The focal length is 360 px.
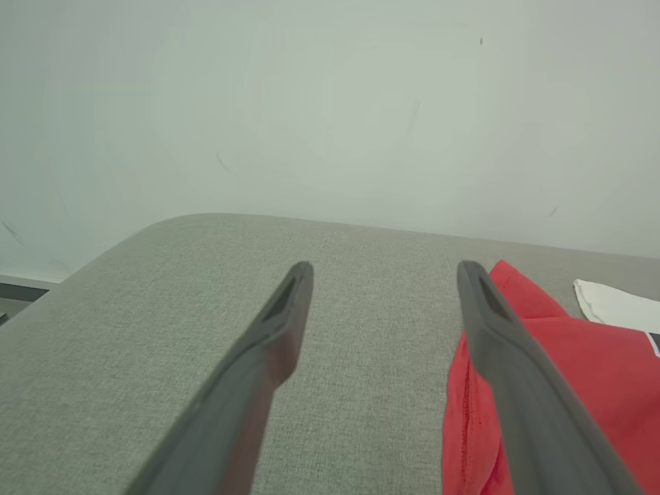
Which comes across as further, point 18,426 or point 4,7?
point 4,7

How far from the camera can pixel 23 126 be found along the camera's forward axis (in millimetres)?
691

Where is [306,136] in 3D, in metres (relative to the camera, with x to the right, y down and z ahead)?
(-0.035, -0.185, 0.617)

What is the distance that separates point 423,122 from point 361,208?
0.18 metres

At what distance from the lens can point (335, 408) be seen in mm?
227

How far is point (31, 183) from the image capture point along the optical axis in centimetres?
74.0

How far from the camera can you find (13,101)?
674mm

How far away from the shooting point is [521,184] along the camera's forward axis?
0.58 metres

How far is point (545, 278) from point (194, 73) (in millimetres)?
592

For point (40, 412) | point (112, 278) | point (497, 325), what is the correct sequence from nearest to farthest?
point (497, 325) → point (40, 412) → point (112, 278)

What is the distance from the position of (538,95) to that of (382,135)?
0.828 ft

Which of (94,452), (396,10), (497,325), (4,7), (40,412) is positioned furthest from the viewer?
(4,7)

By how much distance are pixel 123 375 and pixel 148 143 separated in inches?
20.31

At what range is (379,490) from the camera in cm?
18.4

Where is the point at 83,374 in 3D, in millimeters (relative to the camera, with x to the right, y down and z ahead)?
(-168, 87, 263)

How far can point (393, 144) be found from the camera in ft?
1.96

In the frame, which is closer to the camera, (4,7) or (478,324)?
(478,324)

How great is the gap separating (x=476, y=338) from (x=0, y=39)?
86.7 cm

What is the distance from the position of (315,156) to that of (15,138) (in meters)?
0.55

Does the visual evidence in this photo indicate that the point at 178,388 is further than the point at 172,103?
No

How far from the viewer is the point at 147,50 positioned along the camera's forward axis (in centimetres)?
60.3

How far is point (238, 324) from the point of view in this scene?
0.30m

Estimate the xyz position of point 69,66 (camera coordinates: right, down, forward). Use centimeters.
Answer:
(-41.7, -29.2, 63.3)
